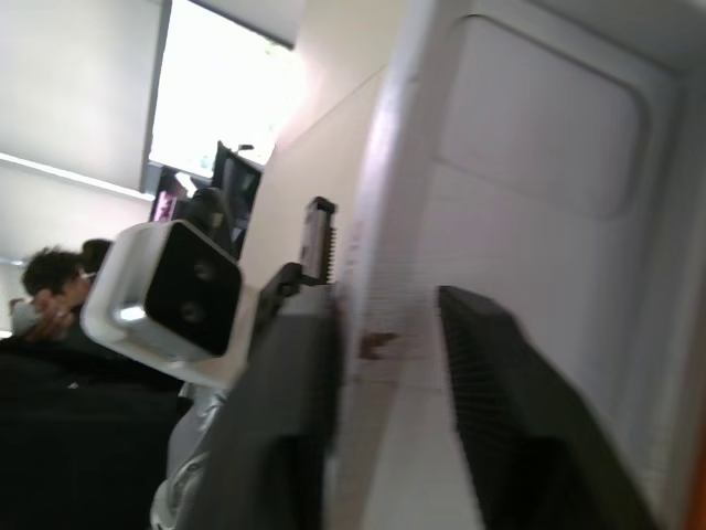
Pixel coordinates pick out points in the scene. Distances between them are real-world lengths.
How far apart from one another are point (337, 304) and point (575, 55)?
88 mm

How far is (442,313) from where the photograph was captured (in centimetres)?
8.9

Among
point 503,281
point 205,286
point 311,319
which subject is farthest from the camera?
point 205,286

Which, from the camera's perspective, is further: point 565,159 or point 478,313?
point 565,159

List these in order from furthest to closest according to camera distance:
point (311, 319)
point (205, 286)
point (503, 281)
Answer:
1. point (205, 286)
2. point (503, 281)
3. point (311, 319)

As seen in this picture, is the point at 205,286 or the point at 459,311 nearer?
the point at 459,311

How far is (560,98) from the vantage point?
0.355 feet

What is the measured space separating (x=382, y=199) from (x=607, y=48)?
7.6 cm

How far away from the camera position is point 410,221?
0.096 meters

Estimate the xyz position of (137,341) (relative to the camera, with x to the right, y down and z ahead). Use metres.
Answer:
(-0.070, 0.026, 0.145)

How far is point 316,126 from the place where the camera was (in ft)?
1.677

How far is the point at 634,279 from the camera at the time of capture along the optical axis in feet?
0.351

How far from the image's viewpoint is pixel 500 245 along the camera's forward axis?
0.341ft

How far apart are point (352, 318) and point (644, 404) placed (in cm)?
8.0

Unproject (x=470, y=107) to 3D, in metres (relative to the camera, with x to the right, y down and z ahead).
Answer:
(0.029, -0.037, 0.102)

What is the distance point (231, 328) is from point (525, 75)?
0.418ft

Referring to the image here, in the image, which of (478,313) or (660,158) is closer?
(478,313)

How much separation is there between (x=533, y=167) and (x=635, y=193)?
2.9 cm

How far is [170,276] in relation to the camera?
0.145 meters

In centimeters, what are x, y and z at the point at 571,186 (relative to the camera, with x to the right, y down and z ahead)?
(5.6, -2.0, 10.8)

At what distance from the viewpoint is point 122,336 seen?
14.1cm

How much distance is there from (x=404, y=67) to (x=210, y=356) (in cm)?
11.8

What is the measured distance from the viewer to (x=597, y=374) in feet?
0.339
